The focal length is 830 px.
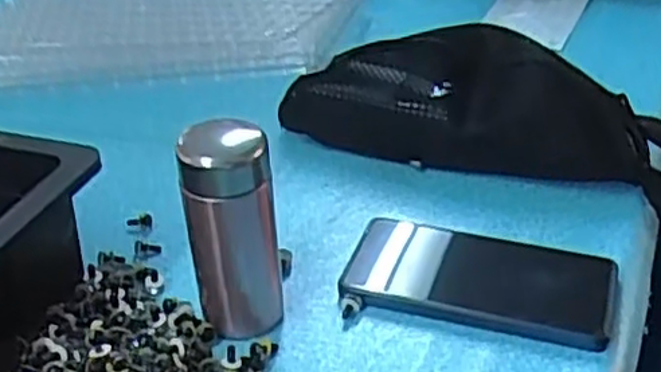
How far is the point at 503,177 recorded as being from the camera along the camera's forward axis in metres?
0.637

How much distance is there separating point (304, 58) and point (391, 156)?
108 mm

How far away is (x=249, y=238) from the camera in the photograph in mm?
467

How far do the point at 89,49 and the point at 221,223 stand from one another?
30.4cm

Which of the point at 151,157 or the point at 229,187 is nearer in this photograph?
the point at 229,187

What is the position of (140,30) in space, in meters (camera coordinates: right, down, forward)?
(-0.161, -0.132, 0.714)

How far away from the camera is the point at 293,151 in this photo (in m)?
0.664

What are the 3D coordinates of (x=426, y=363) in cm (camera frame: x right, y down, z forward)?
(5.6, 10.3, 47.7)

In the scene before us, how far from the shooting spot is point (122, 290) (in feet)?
1.718

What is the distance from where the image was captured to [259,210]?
46.1 cm

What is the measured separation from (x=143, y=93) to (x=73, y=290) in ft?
0.694

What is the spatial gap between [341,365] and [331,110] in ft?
0.769

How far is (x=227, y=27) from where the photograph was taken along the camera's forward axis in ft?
2.303

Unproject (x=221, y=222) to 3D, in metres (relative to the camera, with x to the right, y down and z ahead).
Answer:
(-0.059, 0.020, 0.451)

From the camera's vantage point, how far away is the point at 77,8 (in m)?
0.783

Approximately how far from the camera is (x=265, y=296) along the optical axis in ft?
1.630

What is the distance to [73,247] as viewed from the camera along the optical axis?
52.1cm

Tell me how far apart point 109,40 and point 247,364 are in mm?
344

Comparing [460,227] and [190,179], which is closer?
[190,179]

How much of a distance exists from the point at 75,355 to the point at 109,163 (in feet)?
0.792

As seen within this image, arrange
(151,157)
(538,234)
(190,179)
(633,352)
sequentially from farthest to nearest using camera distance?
(151,157) → (538,234) → (633,352) → (190,179)

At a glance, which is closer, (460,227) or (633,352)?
(633,352)

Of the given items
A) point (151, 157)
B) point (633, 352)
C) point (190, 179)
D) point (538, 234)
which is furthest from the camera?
point (151, 157)
